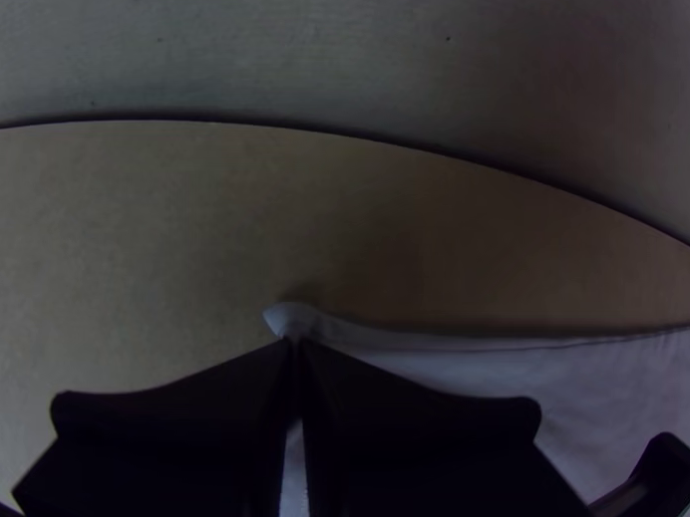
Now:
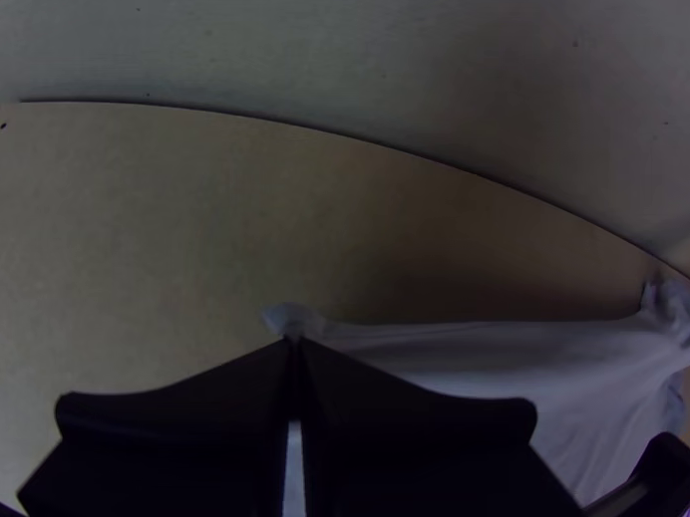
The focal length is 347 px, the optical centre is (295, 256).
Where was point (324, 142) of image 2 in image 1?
[349, 155]
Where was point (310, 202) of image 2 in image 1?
[326, 271]
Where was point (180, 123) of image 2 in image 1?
[122, 142]
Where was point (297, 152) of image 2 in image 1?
[303, 177]
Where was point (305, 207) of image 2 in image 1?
[317, 281]
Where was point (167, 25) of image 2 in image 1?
[76, 2]
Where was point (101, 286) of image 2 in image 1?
[30, 403]
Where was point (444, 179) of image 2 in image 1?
[537, 205]
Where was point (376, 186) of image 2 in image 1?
[439, 229]
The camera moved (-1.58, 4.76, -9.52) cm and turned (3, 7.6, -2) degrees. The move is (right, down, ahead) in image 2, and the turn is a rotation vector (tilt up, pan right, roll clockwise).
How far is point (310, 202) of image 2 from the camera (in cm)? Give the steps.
Same point in image 1: (326, 271)
Lens distortion: small
Corrected for the turn = (326, 271) rotated by (-3, -7.6, 2) degrees = (279, 289)
Disparity in y = 289 − 202 = 87 px
Pixels from centre = 289 − 256 = 33 px
Depth = (focal length × move down − pixels from centre × move ahead) ÷ disparity = (347 × 4.76 − 33 × (-9.52)) ÷ 87 = (1651.72 − (-314.16)) ÷ 87 = 1965.88 ÷ 87 = 22.6 cm
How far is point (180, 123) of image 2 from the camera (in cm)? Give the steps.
Same point in image 1: (122, 142)
Lens distortion: too large to triangulate
Estimated depth ≈ 23.0 cm
